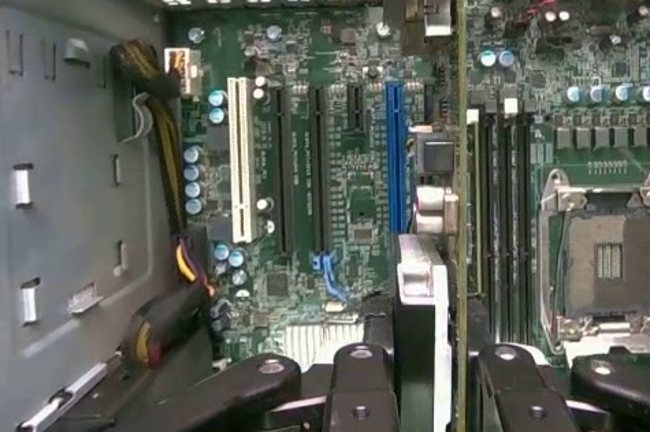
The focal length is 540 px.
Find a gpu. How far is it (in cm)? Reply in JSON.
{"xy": [419, 328], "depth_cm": 12.2}
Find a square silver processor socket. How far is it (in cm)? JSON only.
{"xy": [609, 260], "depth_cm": 29.5}
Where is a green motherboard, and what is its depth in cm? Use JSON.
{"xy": [323, 198], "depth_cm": 28.6}
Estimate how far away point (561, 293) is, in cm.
29.5
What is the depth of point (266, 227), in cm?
29.2
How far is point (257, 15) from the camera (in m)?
0.290
